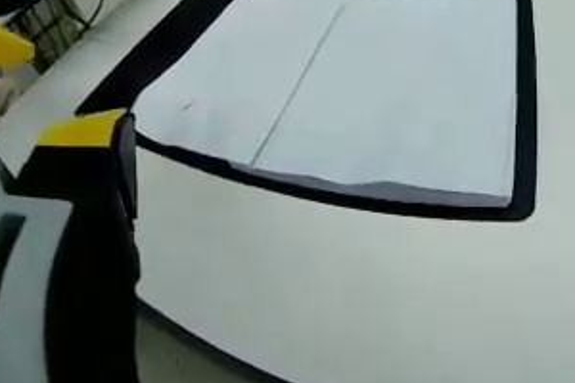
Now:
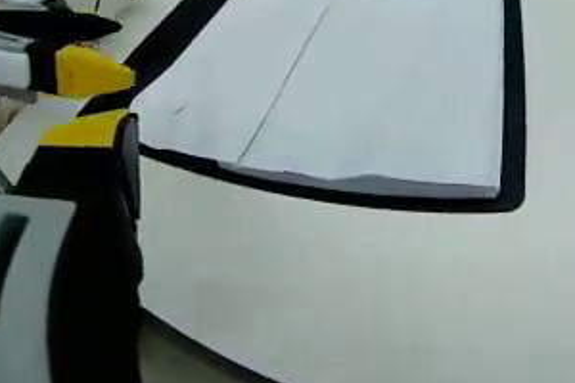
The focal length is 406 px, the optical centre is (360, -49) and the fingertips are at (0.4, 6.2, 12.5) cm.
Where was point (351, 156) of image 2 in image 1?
[365, 161]
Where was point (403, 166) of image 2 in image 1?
[417, 173]
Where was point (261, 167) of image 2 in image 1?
[275, 169]
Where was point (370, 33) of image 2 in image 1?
[384, 38]
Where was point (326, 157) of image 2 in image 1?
[340, 162]
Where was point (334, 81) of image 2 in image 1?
[348, 85]
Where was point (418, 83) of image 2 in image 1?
[432, 91]
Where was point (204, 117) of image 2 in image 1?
[214, 116]
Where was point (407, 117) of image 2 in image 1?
[421, 125]
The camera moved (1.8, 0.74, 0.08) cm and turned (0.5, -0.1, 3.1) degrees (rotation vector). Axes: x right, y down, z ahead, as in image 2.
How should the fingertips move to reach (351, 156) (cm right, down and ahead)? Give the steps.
Same point in image 1: (365, 161)
Lens distortion: too large to triangulate
Estimated depth ~ 25.0 cm
Right of the camera ~ -0.6 cm
Down from the camera ~ 13.9 cm
From the fingertips = (right, down, depth) - fingertips = (-0.6, 13.9, 25.0) - (0.4, 6.2, 12.5) = (-1.0, 7.7, 12.5) cm
Would closing now pinch that exact spot? no
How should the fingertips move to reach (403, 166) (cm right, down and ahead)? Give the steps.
Same point in image 1: (417, 173)
Lens distortion: too large to triangulate
Estimated depth ~ 23.0 cm
Right of the camera ~ 2.7 cm
Down from the camera ~ 13.7 cm
From the fingertips = (right, down, depth) - fingertips = (2.7, 13.7, 23.0) - (0.4, 6.2, 12.5) = (2.3, 7.5, 10.5) cm
Would closing now pinch that exact spot? no
